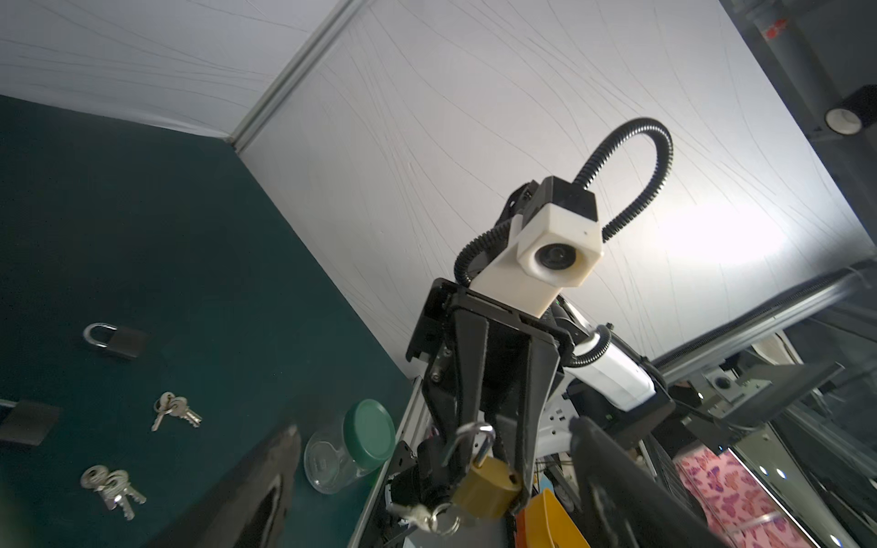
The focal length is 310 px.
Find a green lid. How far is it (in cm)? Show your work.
Pixel: (370, 430)
Opposite edges: (352, 406), (385, 459)
Apparent size = √((385 - 352)² + (459 - 406)²) = 62 px
True size ≈ 8.0 cm
Depth = focal length × true size / apparent size = 310 × 8.0 / 62 = 40.0 cm
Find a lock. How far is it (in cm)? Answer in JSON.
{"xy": [485, 501], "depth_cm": 6.3}
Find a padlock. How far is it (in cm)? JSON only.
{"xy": [126, 343], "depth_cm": 34.3}
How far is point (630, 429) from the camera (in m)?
0.410
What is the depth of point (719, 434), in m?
0.552
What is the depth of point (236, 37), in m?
0.563
